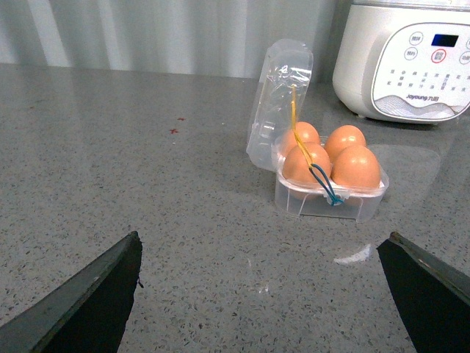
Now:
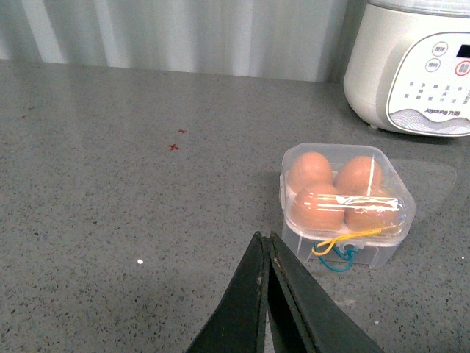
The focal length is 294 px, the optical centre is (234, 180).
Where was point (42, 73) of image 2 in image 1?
[47, 75]
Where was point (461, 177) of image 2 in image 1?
[442, 155]
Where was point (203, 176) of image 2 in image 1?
[202, 153]
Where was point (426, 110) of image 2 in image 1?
[407, 96]
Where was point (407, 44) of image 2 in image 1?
[387, 35]
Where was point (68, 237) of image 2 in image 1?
[77, 198]
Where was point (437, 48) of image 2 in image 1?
[413, 38]
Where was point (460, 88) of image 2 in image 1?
[436, 75]
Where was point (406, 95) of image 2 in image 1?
[388, 83]
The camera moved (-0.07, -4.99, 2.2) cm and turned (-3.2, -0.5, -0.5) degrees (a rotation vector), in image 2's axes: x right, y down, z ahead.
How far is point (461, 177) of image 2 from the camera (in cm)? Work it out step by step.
In image 1: (442, 155)
Lens distortion: small
With the camera's turn undone = (442, 155) rotated by (3.2, 0.5, 0.5) degrees = (447, 140)
Parallax in y = 140 - 177 = -37 px
Pixels from centre = 140 - 180 = -40 px
Depth = (focal length * move down - pixels from centre * move ahead) / parallax = (294 * (-4.99) - (-40) * 2.2) / (-37) = (-1467.06 - (-88)) / (-37) = -1379.06 / (-37) = 37.3 cm
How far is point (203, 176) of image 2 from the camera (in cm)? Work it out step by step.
In image 1: (202, 153)
Lens distortion: small
With the camera's turn undone = (202, 153) rotated by (3.2, 0.5, 0.5) degrees = (205, 136)
Parallax in y = 136 - 176 = -40 px
Pixels from centre = 136 - 180 = -44 px
Depth = (focal length * move down - pixels from centre * move ahead) / parallax = (294 * (-4.99) - (-44) * 2.2) / (-40) = (-1467.06 - (-96.8)) / (-40) = -1370.26 / (-40) = 34.3 cm
